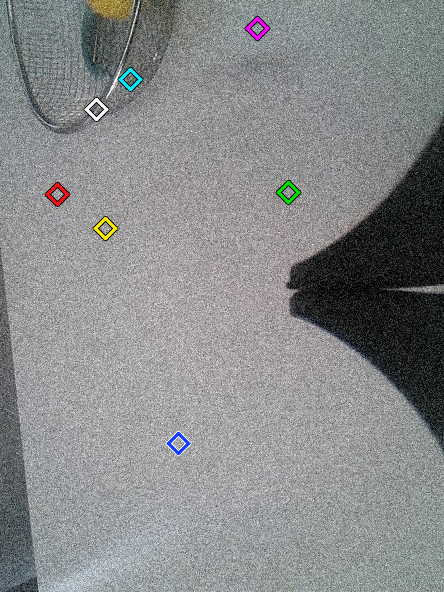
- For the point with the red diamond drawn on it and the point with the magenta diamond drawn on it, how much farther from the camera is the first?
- It's 9.5 inches deeper.
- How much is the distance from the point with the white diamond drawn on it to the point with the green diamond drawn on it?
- Close to 6.0 inches.
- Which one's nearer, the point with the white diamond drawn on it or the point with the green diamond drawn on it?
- The point with the green diamond drawn on it, I think.
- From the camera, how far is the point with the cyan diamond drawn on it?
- Approximately 14.8 inches.
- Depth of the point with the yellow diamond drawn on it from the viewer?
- Estimated at 17.9 inches.
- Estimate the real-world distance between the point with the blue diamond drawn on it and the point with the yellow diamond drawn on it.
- It comes to 8.6 inches.
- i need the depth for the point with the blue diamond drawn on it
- About 15.1 inches from the camera.
